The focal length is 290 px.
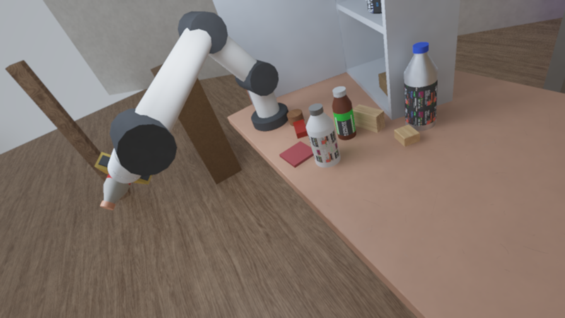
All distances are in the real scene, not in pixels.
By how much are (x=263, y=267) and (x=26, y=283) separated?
1.734 meters

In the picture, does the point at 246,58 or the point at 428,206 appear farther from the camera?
the point at 246,58

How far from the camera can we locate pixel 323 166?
0.683m

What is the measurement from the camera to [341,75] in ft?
3.422

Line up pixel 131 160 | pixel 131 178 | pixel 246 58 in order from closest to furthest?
1. pixel 131 160
2. pixel 131 178
3. pixel 246 58

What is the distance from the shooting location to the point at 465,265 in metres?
0.431

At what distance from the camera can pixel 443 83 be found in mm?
715

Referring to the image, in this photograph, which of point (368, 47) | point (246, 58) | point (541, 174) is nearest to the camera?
point (541, 174)

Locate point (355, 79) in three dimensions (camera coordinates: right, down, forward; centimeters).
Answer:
(24.1, -26.2, 96.3)

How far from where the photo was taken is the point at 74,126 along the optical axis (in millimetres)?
2098

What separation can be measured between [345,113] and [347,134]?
0.196 ft

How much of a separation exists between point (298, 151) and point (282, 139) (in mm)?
97

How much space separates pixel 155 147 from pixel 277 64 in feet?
2.016

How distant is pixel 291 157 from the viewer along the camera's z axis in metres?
0.739

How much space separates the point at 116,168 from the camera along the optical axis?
574mm

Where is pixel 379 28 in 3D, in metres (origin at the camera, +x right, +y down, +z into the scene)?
(0.216, -0.289, 0.651)

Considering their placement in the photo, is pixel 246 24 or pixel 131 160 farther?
pixel 246 24

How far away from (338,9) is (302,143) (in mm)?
459

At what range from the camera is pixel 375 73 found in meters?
0.948

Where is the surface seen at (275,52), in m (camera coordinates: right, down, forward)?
(-0.024, -0.348, 0.955)

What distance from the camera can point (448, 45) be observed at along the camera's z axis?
25.98 inches

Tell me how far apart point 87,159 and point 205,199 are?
0.958 meters
